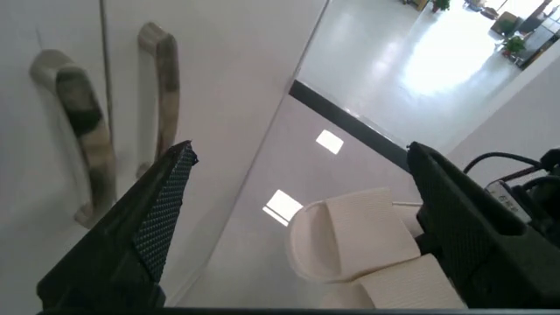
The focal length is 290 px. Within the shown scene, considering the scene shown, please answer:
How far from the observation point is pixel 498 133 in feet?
3.895

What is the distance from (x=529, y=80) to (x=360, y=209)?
1.200 meters

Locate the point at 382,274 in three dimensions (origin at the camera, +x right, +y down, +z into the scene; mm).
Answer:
(100, 110, 277)

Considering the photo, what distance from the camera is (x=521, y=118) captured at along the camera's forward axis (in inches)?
44.15

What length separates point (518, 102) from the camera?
1.111 meters

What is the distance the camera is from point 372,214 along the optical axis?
30.9 cm

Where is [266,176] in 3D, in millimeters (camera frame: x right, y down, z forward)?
(-55, 60, 1146)

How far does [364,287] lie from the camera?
271mm

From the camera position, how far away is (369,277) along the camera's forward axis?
0.276m

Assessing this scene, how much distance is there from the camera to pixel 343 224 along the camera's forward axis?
0.304 meters

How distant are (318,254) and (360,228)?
51 mm

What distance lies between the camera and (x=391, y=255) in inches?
11.25

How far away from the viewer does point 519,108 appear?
1115 millimetres

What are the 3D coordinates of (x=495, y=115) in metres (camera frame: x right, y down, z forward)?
(0.891, -0.188, 1.173)
